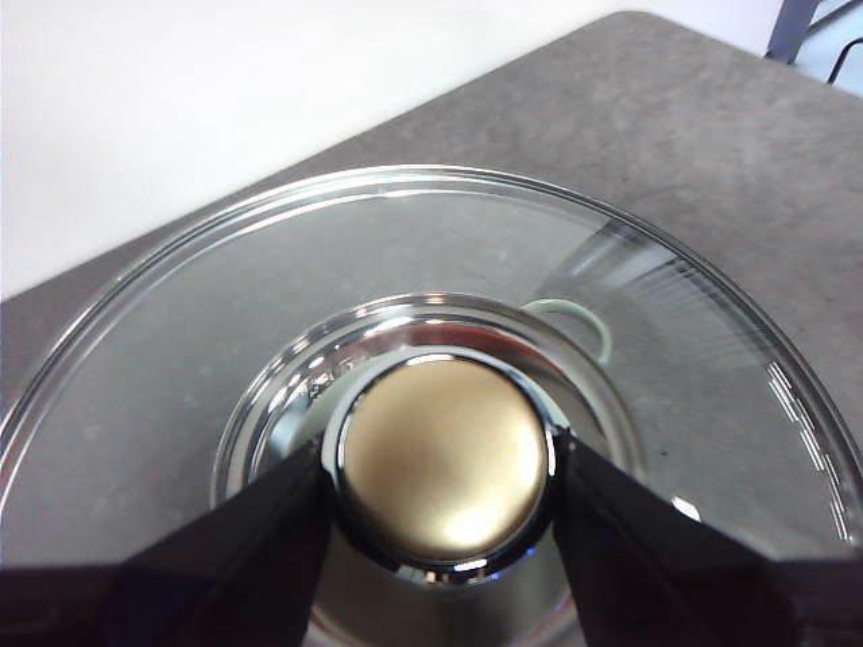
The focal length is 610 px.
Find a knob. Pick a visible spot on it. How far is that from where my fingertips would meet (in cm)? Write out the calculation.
Where the fingertips would meet: pixel (441, 448), depth ≈ 13.3 cm
Knob: pixel (444, 465), depth ≈ 10.7 cm
Ahead = object depth − fingertip depth = 10.7 − 13.3 = -2.6 cm
Right of the fingertips ≈ 0.1 cm
Down from the fingertips ≈ -0.2 cm
Straight-line distance = √(ahead² + right² + down²) = √((-2.6)² + 0.1² + (-0.2)²) = 2.6 cm
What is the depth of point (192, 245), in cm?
19.1
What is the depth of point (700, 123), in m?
0.769
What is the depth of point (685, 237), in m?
0.642
